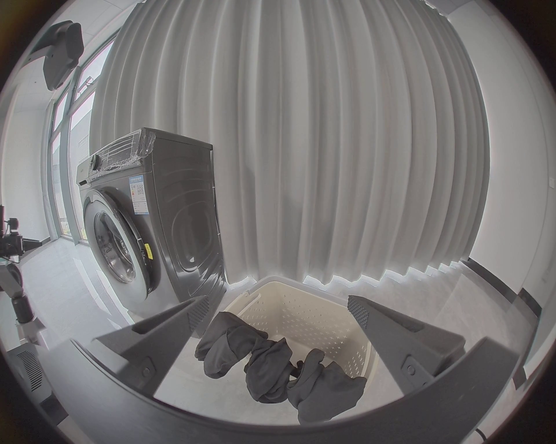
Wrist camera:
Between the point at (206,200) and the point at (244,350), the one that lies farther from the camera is the point at (206,200).
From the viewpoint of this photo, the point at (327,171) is 0.724m away.
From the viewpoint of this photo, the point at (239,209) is 0.828m away.
